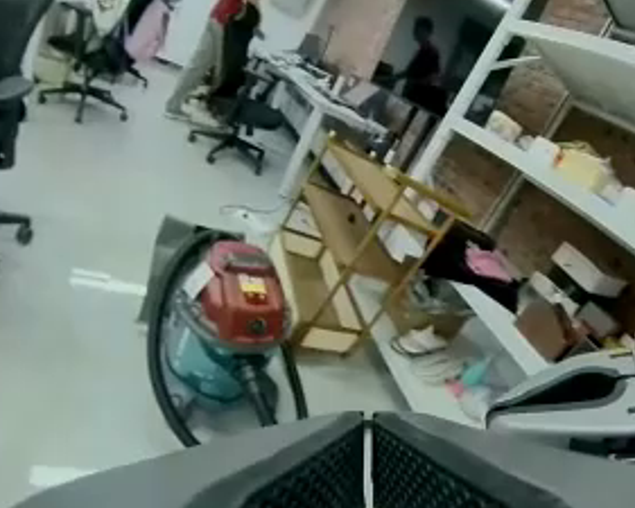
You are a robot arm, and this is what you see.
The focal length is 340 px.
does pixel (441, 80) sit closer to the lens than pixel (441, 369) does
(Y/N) N.
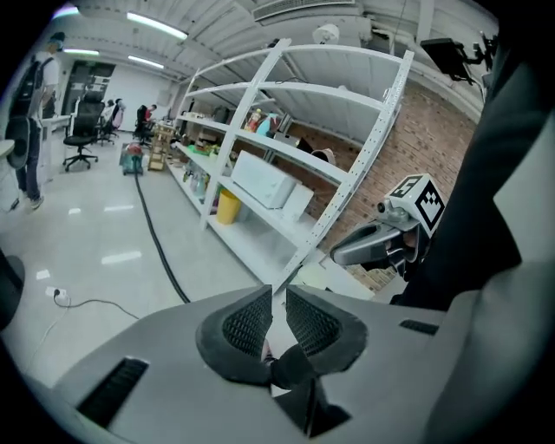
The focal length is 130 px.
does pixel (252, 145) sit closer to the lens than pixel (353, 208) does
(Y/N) N.
